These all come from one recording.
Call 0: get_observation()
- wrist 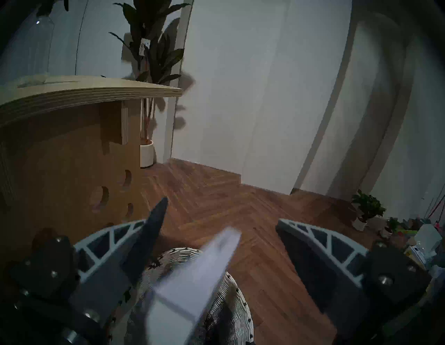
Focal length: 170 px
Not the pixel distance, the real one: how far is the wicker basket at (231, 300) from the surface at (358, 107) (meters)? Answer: 1.85
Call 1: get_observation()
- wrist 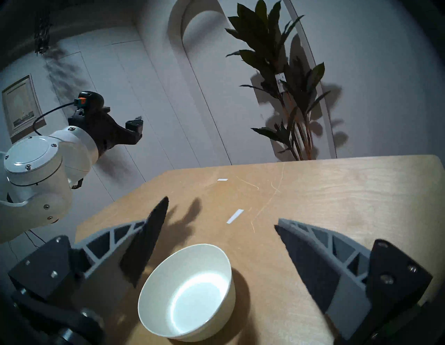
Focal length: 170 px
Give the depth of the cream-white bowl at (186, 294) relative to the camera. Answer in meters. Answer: 0.21
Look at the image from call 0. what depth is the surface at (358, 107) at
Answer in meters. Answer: 1.37
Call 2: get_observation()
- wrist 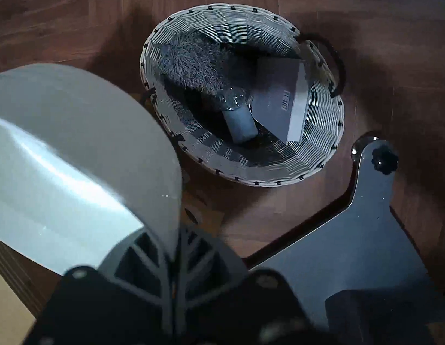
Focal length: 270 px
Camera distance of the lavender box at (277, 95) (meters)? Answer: 0.57
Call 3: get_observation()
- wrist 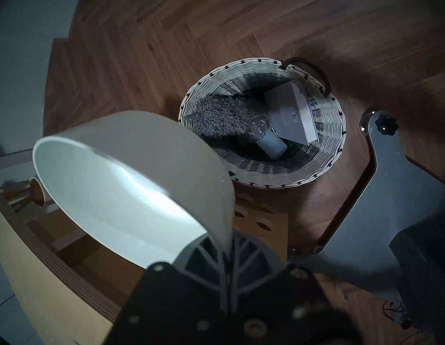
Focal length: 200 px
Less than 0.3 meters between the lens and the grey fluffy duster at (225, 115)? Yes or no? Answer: No
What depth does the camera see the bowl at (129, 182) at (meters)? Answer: 0.17
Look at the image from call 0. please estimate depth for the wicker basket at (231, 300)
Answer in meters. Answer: 0.42
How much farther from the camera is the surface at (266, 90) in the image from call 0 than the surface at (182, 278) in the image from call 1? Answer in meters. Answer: 1.06
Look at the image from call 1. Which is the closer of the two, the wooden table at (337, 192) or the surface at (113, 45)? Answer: wooden table at (337, 192)
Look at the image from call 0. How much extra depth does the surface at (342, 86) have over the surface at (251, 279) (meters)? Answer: 0.55
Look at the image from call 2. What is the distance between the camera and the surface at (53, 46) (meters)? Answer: 0.85
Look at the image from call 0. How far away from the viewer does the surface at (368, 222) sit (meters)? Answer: 1.43
